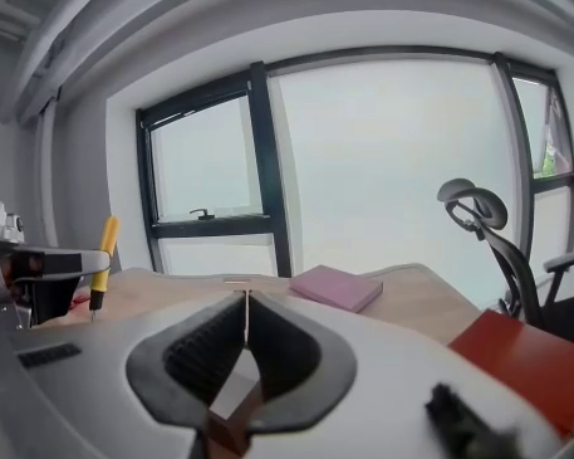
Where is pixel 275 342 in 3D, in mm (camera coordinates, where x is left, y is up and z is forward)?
(4, -56, 89)

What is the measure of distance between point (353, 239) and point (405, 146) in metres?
0.58

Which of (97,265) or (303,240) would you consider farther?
(303,240)

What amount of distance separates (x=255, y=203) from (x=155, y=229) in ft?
2.47

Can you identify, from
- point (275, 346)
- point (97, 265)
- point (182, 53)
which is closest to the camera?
point (275, 346)

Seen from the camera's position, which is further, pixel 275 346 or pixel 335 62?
pixel 335 62

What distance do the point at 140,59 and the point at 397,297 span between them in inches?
62.47

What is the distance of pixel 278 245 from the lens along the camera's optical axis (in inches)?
39.97

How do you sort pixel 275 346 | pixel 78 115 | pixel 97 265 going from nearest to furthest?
pixel 275 346 → pixel 97 265 → pixel 78 115

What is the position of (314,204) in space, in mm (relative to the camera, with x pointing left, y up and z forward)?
(-152, 134, 1039)

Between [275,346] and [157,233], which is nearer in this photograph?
[275,346]

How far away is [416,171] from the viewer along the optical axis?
0.95 m

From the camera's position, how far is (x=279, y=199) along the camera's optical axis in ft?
3.14

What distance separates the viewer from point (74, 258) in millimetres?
118

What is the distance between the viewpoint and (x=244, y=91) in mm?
869

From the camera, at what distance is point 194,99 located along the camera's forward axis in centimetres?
89.9

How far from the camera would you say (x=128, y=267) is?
36.77 inches

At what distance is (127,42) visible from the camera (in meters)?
0.49

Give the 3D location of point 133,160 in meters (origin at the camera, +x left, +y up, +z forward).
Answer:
(1.018, 0.442, 0.951)

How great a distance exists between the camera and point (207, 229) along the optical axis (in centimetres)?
108.6

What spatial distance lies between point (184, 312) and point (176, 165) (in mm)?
1285

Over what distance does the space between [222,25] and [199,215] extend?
1077 mm

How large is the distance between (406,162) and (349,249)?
1.846ft
